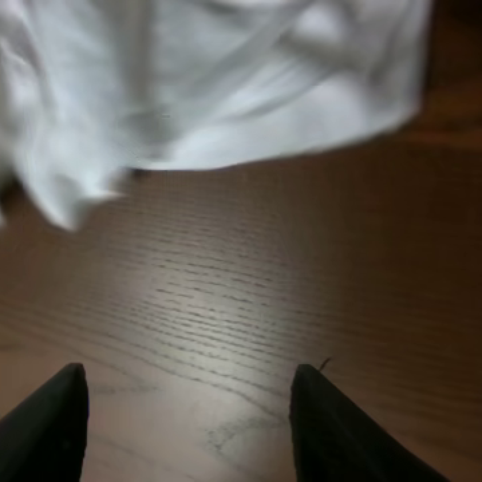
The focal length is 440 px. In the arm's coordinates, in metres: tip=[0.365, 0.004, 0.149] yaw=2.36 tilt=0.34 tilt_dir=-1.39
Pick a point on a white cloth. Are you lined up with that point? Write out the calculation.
White cloth: at (58, 93)
Spot straight below the gripper: (270, 236)
Error right in the picture ~ -0.128 m
Error up in the picture ~ 0.080 m
Picture right, in the arm's axes = (cos(yaw), sin(yaw)) = (cos(2.36), sin(2.36)) = (-0.710, 0.704)
Picture up, in the arm's axes = (-sin(yaw), cos(yaw)) = (-0.704, -0.710)
Move = error right * picture right + error up * picture up = -0.128 * (-0.710, 0.704) + 0.080 * (-0.704, -0.710) = (0.035, -0.147) m
New position = tip + move = (0.365, 0.004) + (0.035, -0.147) = (0.400, -0.143) m
Length of the move = sqrt(0.035**2 + (-0.147)**2) = 0.151 m
Lined up (within 0.02 m)? 0.151 >= 0.02, so no
